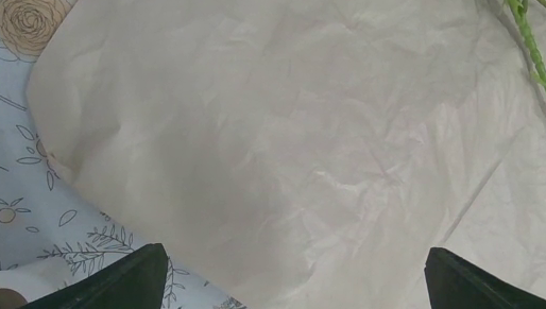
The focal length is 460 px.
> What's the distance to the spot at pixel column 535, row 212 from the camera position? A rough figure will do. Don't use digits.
thirty-one centimetres
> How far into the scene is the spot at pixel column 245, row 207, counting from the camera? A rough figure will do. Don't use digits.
twenty-five centimetres
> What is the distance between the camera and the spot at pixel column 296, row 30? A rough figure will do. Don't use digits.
twenty-eight centimetres
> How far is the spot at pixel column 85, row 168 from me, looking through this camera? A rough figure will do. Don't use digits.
twenty-five centimetres
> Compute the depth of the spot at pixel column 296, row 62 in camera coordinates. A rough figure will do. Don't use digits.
twenty-eight centimetres
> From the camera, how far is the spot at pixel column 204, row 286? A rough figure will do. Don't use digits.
twenty-six centimetres
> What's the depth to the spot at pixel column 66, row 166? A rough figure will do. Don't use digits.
twenty-five centimetres
